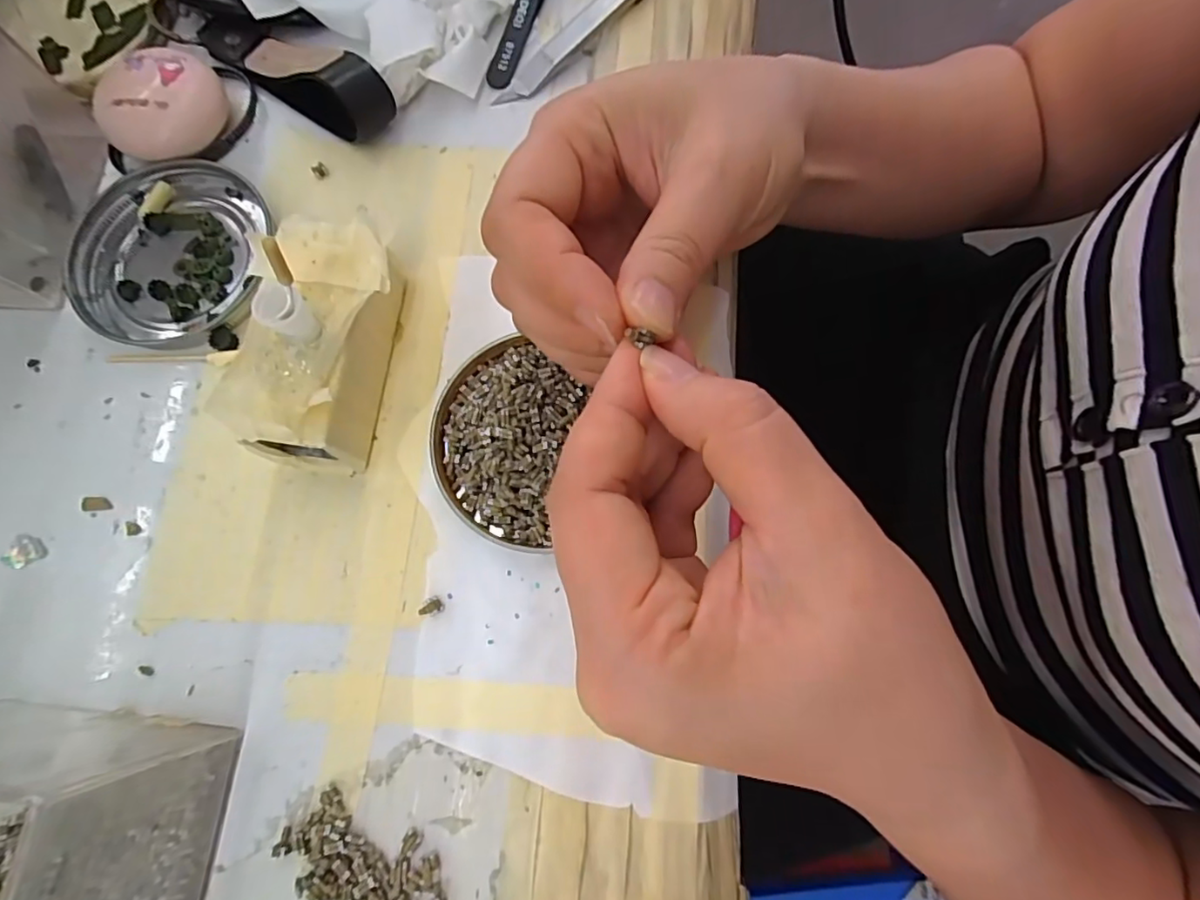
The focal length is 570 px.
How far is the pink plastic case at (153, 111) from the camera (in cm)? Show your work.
Endpoints: (92, 103), (229, 103)
Physical size ~ 5.6 cm
Size in the image = 229 - 92 = 137 px
Distance from the camera = focal length * physical size / size in the image = 570 * 5.6 / 137 = 23.3 cm
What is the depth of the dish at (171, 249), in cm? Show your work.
Endpoints: (75, 232), (275, 232)
Physical size ~ 7.9 cm
Size in the image = 275 - 75 = 200 px
Distance from the camera = focal length * physical size / size in the image = 570 * 7.9 / 200 = 22.5 cm
